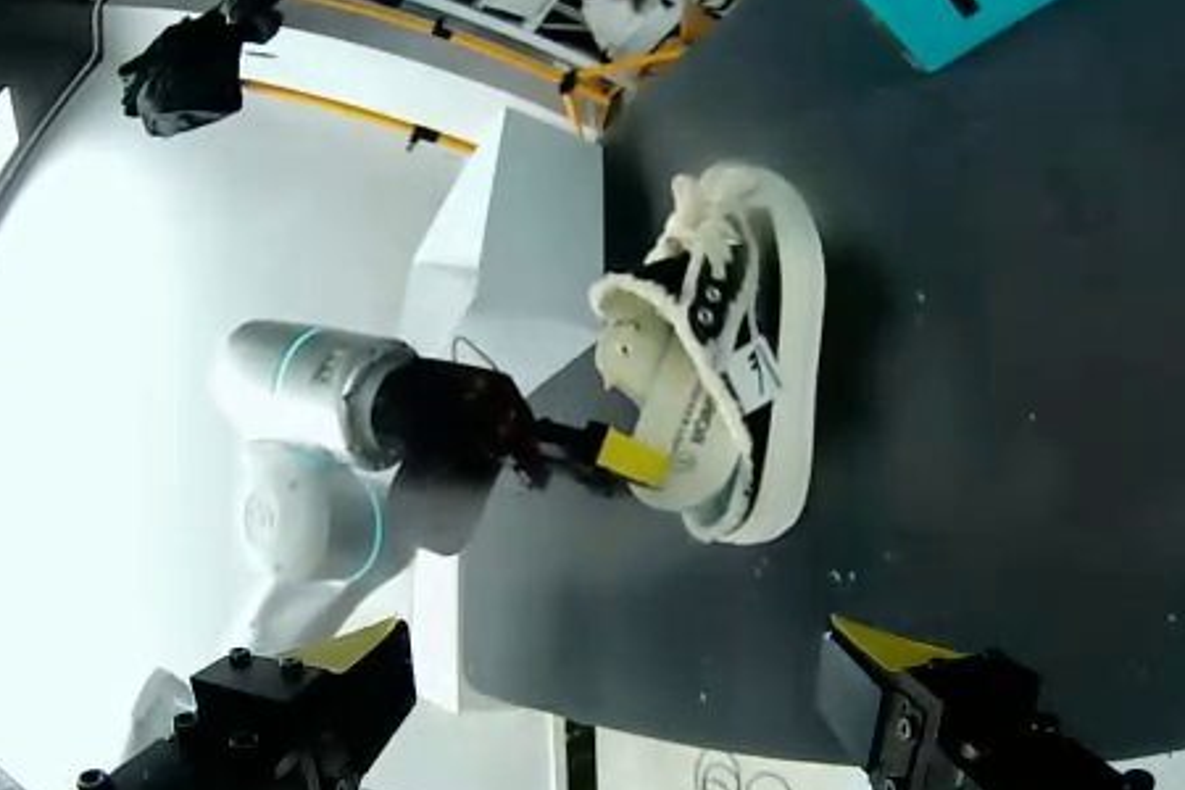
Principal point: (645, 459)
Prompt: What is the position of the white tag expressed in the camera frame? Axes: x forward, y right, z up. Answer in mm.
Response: 303, 74, 34

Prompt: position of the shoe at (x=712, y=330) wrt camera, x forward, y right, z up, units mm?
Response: 297, 50, 57

